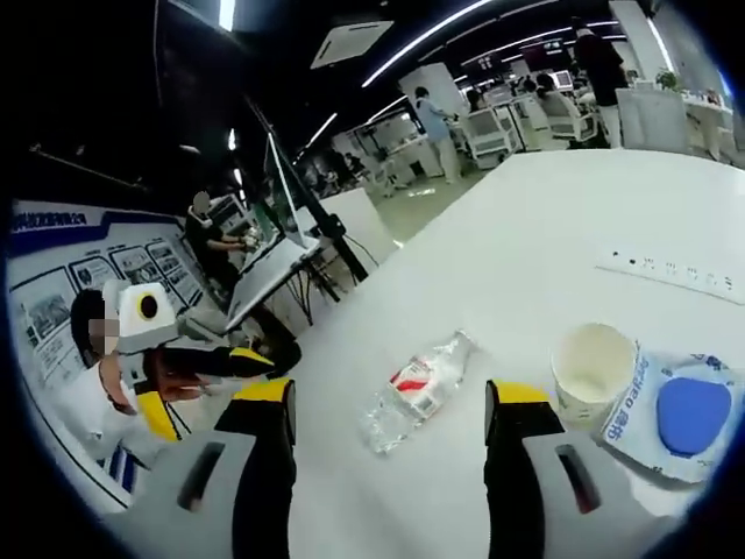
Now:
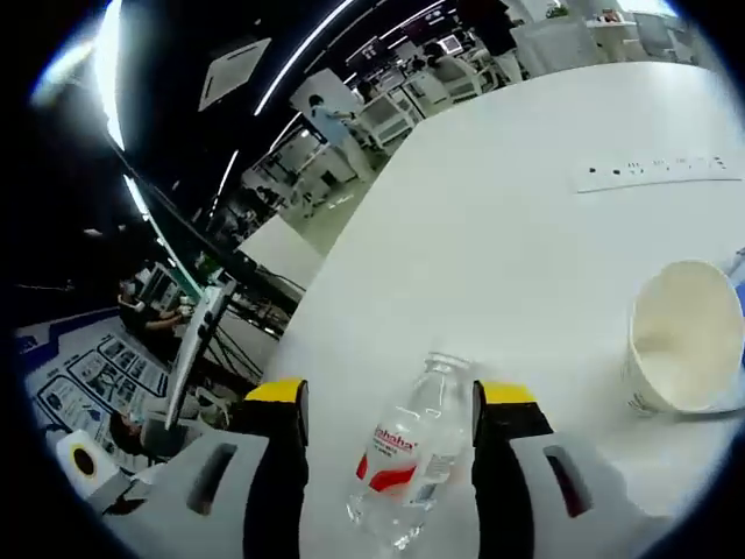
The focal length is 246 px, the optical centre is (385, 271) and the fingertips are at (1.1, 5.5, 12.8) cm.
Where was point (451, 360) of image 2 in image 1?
[469, 336]
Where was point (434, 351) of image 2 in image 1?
[460, 327]
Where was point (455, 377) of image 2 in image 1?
[468, 344]
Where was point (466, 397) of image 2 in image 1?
[469, 362]
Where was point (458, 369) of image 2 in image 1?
[471, 343]
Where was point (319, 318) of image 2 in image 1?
[386, 288]
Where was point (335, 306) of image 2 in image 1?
[402, 284]
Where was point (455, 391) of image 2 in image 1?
[465, 352]
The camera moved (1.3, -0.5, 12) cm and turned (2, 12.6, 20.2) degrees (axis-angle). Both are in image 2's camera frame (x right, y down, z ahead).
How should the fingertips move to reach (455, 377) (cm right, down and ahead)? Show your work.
Match in image 1: (468, 344)
Lens distortion: too large to triangulate
Depth: about 14.4 cm
Right of the camera: about 4.5 cm
Down from the camera: about 6.9 cm
From the fingertips = (right, down, depth) - fingertips = (4.5, 6.9, 14.4) - (1.1, 5.5, 12.8) = (3.4, 1.4, 1.6) cm
Is that point where the fingertips would close? no
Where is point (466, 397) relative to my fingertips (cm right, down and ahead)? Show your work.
Match in image 1: (469, 362)
Lens distortion: too large to triangulate
Depth: about 15.3 cm
Right of the camera: about 5.8 cm
Down from the camera: about 9.1 cm
From the fingertips = (right, down, depth) - fingertips = (5.8, 9.1, 15.3) - (1.1, 5.5, 12.8) = (4.7, 3.6, 2.5) cm
Is that point where the fingertips would close? no
